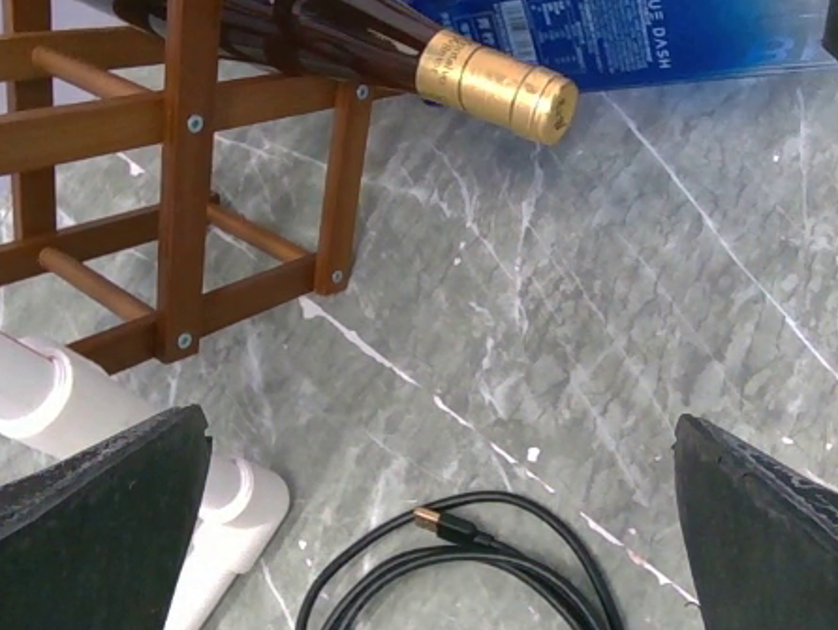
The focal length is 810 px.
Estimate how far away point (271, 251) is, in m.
0.479
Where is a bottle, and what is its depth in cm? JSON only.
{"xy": [310, 21], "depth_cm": 35.5}
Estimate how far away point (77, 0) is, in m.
0.412
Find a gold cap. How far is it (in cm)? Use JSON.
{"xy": [515, 94], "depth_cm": 32.4}
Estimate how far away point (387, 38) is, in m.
0.348
